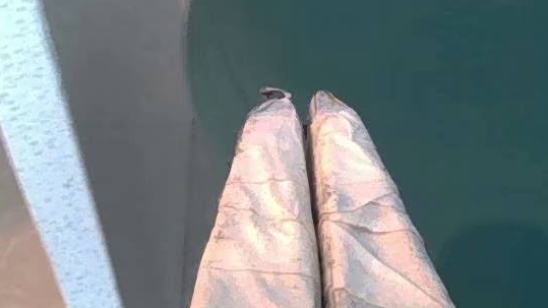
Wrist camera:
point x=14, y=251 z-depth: 93.7 cm
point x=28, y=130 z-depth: 35.0 cm
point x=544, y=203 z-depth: 20.4 cm
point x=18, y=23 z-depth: 30.0 cm
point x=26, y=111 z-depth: 34.1 cm
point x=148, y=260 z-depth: 59.6 cm
